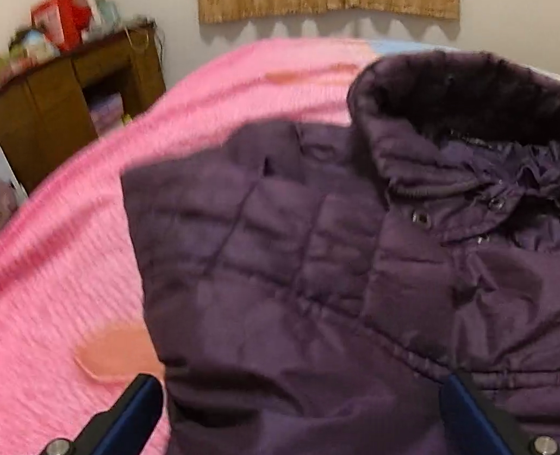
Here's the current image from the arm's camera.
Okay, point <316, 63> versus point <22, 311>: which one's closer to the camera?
point <22, 311>
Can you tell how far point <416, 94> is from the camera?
224mm
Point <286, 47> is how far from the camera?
807mm
